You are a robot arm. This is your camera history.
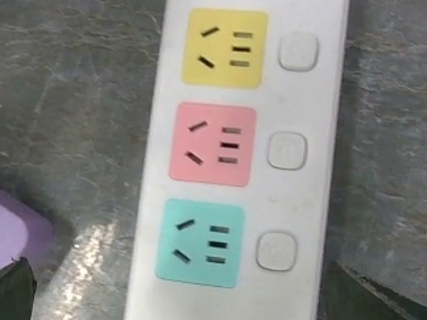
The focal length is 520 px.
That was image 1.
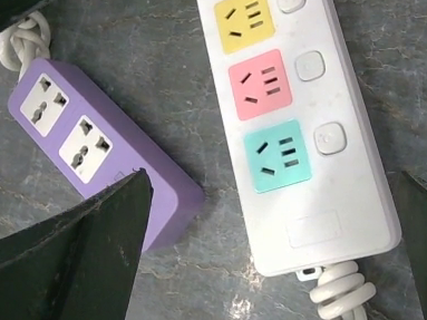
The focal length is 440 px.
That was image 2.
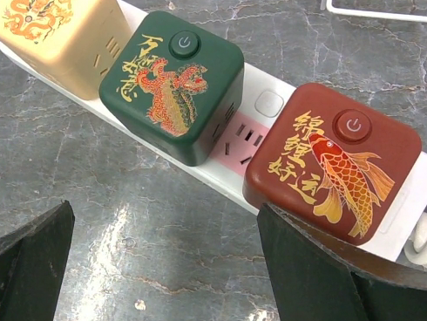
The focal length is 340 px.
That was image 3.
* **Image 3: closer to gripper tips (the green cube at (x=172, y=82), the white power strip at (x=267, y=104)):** the green cube
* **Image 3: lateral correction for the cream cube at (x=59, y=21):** left
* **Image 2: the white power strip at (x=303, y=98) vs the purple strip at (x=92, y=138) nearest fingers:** the white power strip
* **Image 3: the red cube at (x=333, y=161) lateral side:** right
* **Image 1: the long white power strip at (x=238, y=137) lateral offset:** right 1.0 inches
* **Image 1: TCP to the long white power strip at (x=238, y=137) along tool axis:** 3.1 inches
